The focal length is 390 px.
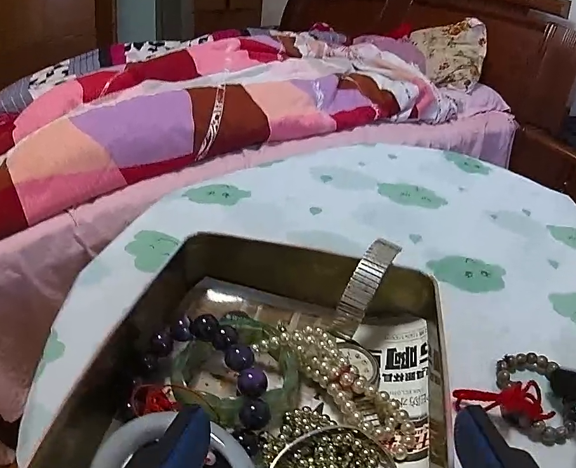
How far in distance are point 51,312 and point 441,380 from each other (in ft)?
2.336

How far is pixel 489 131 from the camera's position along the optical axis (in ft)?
4.067

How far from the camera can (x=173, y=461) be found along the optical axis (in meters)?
0.080

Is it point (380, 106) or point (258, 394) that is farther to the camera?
point (380, 106)

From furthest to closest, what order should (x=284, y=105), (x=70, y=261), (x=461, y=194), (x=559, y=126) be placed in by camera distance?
(x=559, y=126) → (x=284, y=105) → (x=70, y=261) → (x=461, y=194)

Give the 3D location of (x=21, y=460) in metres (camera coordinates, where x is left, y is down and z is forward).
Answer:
(0.150, 0.110, 0.148)

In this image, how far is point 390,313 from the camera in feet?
0.769

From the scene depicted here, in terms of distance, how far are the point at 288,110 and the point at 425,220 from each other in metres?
0.676

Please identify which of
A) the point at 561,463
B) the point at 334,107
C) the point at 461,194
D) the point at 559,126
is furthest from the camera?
the point at 559,126

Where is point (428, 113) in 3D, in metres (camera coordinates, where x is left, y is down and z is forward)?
(-0.431, -0.397, 1.153)

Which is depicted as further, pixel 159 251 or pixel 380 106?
pixel 380 106

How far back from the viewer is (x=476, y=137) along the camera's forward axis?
120.6 centimetres

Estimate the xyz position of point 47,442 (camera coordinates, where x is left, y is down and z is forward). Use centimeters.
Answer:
(9.2, 7.1, 11.0)

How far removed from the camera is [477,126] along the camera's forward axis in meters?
1.234

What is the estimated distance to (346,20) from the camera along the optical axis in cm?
209.3

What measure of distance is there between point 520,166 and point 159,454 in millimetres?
1607

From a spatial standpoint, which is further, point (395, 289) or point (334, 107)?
point (334, 107)

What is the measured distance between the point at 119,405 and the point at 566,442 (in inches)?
9.60

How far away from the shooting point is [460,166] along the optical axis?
1.446 ft

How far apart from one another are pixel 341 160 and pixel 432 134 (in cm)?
81.1

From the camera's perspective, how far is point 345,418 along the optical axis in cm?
16.9

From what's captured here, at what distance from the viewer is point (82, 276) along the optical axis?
262 millimetres

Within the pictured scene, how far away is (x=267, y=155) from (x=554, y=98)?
1.215 m
